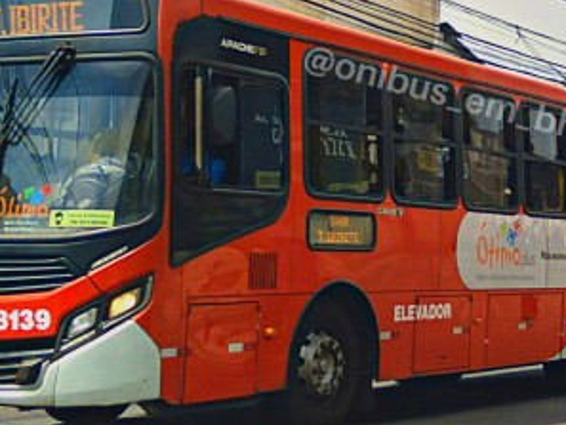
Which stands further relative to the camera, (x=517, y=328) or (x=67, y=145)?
(x=517, y=328)

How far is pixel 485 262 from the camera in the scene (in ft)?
42.7

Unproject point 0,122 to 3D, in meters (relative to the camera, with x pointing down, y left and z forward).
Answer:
(-0.61, 1.91, 9.28)

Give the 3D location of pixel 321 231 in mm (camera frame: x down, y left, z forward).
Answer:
(148, -297, 10715)

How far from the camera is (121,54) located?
9.20 metres

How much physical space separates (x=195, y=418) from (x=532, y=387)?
5438mm

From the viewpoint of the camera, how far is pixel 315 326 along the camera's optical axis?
423 inches

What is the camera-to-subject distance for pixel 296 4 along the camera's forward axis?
3003 centimetres

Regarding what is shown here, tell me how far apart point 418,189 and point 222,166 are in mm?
2812

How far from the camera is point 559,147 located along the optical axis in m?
14.5

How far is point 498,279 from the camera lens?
1324 centimetres

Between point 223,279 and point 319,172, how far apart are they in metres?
1.47

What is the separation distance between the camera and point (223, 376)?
31.8ft

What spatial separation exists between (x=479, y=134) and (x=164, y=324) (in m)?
4.92

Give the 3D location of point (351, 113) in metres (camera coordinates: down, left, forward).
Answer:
(-0.81, -0.56, 11.20)

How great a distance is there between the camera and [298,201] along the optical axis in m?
10.5

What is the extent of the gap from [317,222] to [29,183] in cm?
252

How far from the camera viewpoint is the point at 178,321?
30.4 ft

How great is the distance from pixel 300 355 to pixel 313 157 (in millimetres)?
1533

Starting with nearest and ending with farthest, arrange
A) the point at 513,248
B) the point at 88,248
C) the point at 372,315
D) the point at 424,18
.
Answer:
the point at 88,248
the point at 372,315
the point at 513,248
the point at 424,18

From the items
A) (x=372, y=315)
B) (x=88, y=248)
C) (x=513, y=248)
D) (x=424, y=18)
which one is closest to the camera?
(x=88, y=248)

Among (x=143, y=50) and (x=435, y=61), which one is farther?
(x=435, y=61)
